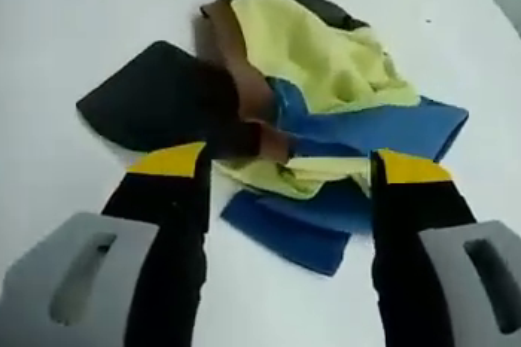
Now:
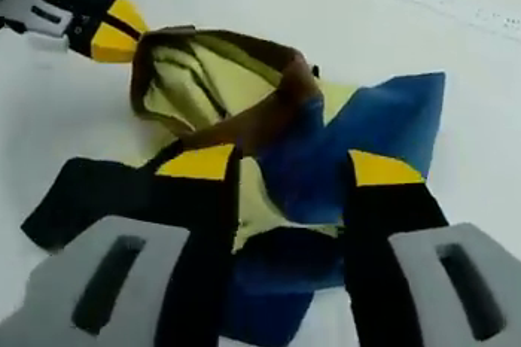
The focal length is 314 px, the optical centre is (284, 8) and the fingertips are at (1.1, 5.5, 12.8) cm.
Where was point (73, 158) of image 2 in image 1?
[160, 42]
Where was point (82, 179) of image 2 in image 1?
[155, 66]
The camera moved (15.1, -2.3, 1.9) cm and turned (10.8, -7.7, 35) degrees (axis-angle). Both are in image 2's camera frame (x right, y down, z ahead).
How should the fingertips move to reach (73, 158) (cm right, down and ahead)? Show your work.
Same point in image 1: (160, 42)
Lens distortion: too large to triangulate
Depth by eye ≈ 19.0 cm
Right of the camera ≈ -17.0 cm
Down from the camera ≈ 12.1 cm
Offset = (right, down, depth) - fingertips = (-17.0, 12.1, 19.0) - (1.1, 5.5, 12.8) = (-18.1, 6.6, 6.2) cm
Would the fingertips close on that exact spot? no
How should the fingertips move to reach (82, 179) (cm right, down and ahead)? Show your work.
Same point in image 1: (155, 66)
Lens distortion: too large to triangulate
Depth by eye ≈ 17.2 cm
Right of the camera ≈ -15.0 cm
Down from the camera ≈ 12.7 cm
Offset = (right, down, depth) - fingertips = (-15.0, 12.7, 17.2) - (1.1, 5.5, 12.8) = (-16.1, 7.2, 4.4) cm
Would the fingertips close on that exact spot? no
